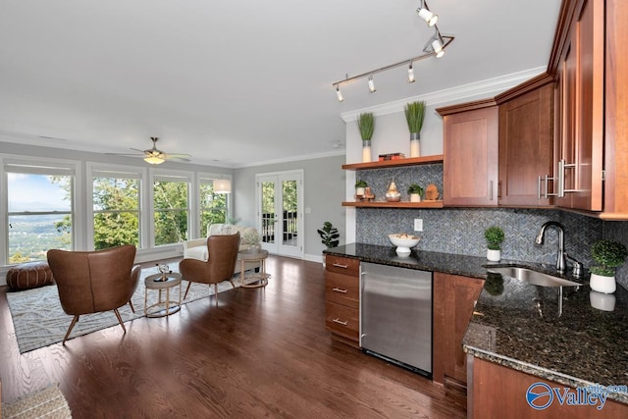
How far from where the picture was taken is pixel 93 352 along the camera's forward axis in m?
2.50

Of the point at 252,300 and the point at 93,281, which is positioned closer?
the point at 93,281

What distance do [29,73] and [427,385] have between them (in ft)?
14.0

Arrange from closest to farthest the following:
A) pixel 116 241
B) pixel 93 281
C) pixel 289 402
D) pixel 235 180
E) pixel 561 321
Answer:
pixel 561 321
pixel 289 402
pixel 93 281
pixel 116 241
pixel 235 180

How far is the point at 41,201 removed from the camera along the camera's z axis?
16.2ft

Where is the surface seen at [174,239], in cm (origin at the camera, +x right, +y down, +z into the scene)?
(-363, 79, 684)

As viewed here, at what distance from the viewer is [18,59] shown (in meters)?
2.09

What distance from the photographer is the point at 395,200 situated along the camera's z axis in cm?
271

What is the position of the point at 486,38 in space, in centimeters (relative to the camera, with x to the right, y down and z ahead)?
(120, -119, 184)

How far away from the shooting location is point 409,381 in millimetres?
2113

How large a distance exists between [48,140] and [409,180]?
242 inches

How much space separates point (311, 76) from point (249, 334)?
2.69 metres

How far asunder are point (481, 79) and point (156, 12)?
2646mm

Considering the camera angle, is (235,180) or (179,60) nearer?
(179,60)

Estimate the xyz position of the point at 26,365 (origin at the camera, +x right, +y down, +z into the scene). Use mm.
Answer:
(-2514, 1366, 2311)

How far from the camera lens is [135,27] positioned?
1.72m

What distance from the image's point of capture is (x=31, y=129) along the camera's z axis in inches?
159

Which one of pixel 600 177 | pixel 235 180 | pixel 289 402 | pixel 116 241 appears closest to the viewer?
pixel 600 177

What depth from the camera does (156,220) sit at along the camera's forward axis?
6477mm

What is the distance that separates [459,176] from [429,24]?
135 cm

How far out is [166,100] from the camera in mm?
2953

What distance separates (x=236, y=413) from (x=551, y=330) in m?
1.88

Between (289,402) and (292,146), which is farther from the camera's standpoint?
(292,146)
